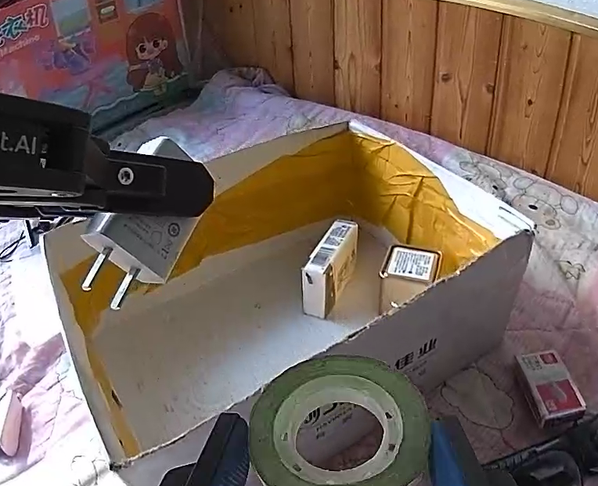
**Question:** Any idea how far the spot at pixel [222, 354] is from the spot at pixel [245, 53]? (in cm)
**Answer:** 66.0

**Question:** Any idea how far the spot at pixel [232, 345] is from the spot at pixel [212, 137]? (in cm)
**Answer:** 42.2

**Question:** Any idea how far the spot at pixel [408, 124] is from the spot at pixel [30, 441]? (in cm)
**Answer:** 63.4

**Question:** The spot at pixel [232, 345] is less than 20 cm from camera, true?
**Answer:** No.

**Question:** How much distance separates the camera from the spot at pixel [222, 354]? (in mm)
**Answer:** 391

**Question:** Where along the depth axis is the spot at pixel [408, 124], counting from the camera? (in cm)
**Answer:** 70.0

